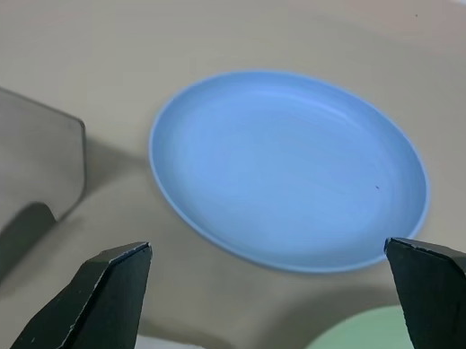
The light blue plate measures 19.2 cm across.
The distance between the lens and the light blue plate is 26.1 cm.
